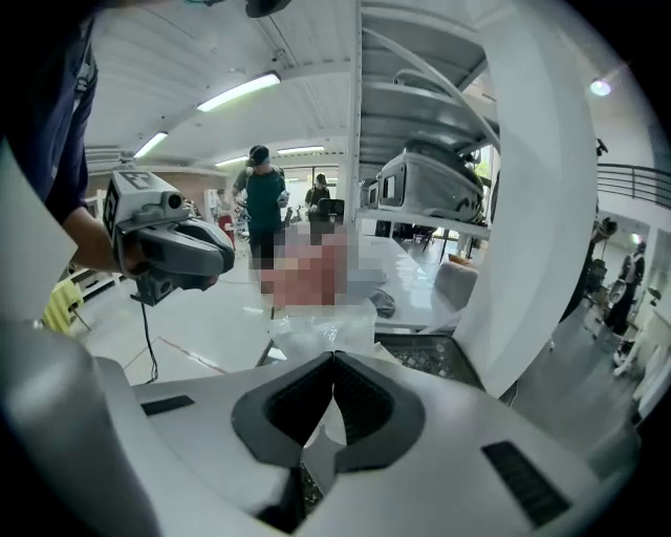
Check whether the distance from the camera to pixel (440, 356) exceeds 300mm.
Yes
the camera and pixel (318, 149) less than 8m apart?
Yes
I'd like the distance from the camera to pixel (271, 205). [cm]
148.8cm
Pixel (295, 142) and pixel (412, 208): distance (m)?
4.336m
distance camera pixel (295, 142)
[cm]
326.3cm
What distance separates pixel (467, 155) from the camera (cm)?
58.5cm
